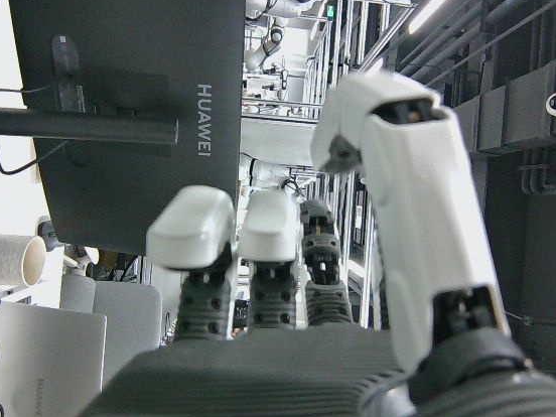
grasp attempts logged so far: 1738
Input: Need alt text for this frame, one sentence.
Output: A robotic hand with white and black fingers in front of a desk and equipment in a lab.
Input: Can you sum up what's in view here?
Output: A robotic hand with white fingertips and dark ribbed joints fills the foreground. Behind it are a dark panel with a brand name on it, some grey devices on the left and a metal frame structure. Pipes and a bright strip light are visible overhead in an industrial-looking space.
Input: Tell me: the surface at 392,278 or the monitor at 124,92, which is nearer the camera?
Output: surface at 392,278
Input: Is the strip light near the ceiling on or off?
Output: It's on, glowing bright white.
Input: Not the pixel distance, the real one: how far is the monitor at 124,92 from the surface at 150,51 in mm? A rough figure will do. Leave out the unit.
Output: 72
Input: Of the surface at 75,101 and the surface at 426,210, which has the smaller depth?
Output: surface at 426,210
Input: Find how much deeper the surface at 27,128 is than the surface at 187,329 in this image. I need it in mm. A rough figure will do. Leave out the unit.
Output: 433
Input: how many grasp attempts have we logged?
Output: 1738 grasp attempts have been logged so far.
